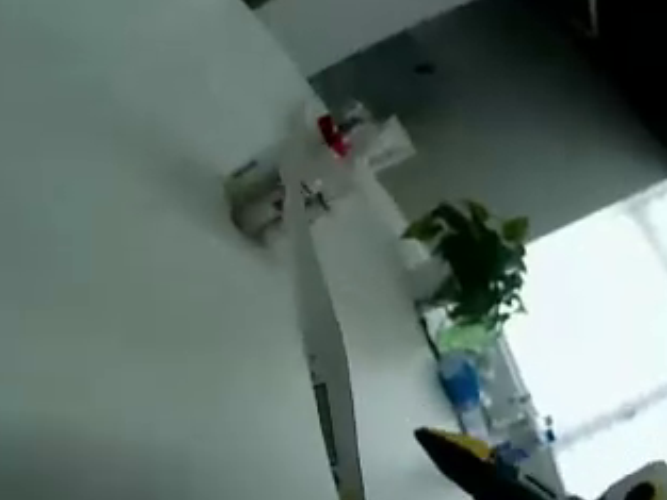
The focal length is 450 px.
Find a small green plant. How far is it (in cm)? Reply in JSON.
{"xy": [480, 250], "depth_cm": 119.1}
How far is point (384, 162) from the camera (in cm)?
46.9
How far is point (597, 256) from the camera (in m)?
2.529
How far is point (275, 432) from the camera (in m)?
0.343
